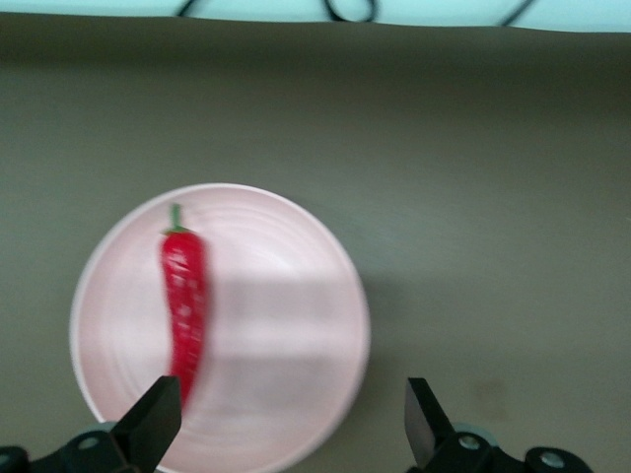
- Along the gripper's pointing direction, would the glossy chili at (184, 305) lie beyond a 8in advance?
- No
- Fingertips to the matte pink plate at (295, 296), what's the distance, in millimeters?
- It's 116mm.
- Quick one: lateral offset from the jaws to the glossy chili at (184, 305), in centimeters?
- Something like 8.2cm left.
